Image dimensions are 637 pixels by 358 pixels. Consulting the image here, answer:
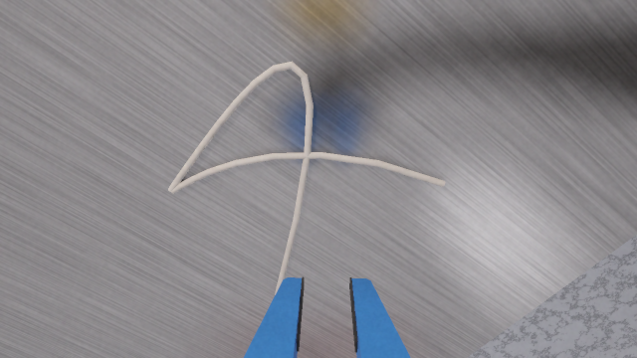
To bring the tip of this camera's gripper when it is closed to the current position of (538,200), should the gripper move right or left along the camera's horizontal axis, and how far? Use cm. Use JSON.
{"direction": "right", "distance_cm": 11.1}

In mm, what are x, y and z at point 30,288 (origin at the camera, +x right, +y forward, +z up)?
(-173, 208, -66)

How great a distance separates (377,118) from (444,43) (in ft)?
0.14

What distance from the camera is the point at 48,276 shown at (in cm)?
20.4

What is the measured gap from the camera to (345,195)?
0.18m

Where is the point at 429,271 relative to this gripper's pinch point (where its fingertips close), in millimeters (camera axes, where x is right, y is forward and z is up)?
(61, 72, -16)

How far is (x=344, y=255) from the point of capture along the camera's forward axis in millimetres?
195

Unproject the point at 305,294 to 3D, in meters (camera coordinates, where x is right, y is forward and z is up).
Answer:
(-0.008, 0.208, -0.069)

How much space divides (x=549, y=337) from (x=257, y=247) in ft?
5.54

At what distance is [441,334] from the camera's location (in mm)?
221

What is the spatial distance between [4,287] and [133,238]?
0.09m

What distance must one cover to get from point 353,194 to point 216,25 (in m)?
0.10

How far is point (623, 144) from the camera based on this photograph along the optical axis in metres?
0.17

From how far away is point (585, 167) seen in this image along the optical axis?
6.74 inches

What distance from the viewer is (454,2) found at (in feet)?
0.46

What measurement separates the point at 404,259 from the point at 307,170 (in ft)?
0.26

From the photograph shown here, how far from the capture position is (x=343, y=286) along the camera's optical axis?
0.20 metres

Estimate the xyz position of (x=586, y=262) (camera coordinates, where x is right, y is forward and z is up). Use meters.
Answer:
(0.151, 0.195, -0.047)

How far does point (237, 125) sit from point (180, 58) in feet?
0.12

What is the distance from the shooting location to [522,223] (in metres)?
0.18

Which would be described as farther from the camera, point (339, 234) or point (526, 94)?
point (339, 234)

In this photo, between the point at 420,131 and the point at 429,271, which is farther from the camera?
the point at 429,271

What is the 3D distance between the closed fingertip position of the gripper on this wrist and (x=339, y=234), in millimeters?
63

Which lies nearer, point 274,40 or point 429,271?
point 274,40
